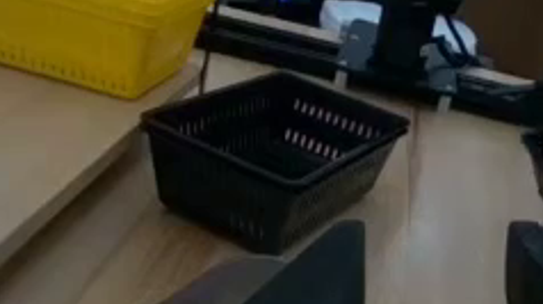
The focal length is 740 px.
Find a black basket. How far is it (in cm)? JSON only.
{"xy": [229, 158], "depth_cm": 40.6}
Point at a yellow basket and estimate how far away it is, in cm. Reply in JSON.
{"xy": [71, 10], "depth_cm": 46.3}
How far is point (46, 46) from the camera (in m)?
0.482
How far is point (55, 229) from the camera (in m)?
0.402
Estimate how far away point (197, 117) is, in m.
0.467
